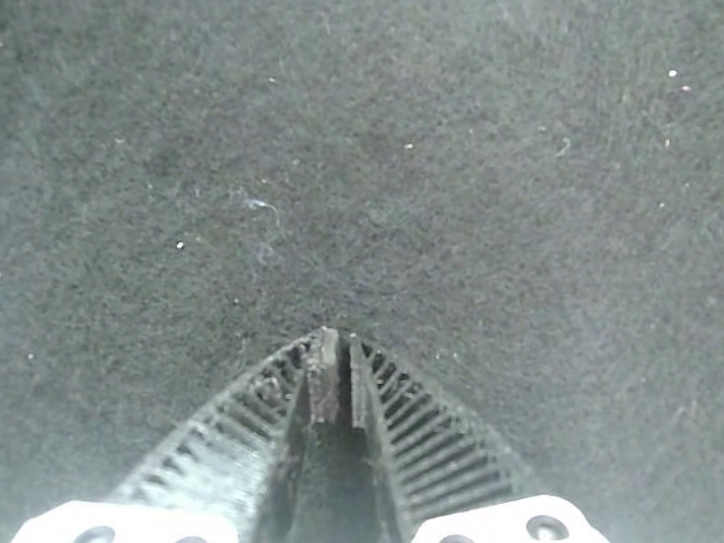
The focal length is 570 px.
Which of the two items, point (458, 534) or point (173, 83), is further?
point (173, 83)

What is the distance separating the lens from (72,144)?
13.3 centimetres

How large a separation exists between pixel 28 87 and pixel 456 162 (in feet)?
0.331

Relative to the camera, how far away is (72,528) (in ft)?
0.243

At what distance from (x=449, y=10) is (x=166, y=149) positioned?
70 millimetres

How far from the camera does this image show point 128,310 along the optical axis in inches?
5.28

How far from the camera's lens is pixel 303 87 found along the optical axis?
0.127 meters

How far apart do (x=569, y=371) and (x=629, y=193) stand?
40 mm

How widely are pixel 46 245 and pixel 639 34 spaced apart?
140 mm

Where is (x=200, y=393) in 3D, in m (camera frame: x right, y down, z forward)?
(-0.037, 0.028, 0.134)

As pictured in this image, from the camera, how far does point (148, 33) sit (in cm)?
13.0

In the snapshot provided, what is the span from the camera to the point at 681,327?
0.121 meters

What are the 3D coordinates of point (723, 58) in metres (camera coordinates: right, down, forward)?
(0.075, -0.044, 0.118)

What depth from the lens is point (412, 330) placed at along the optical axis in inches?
5.00

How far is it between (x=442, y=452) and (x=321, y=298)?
0.159 feet

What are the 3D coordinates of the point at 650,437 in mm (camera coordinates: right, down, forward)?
(60, 35, 122)

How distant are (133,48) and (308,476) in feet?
0.341

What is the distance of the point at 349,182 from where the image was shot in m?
0.127

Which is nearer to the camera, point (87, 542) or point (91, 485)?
point (87, 542)

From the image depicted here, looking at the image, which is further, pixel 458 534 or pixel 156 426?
pixel 156 426

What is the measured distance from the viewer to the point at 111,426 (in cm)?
13.6
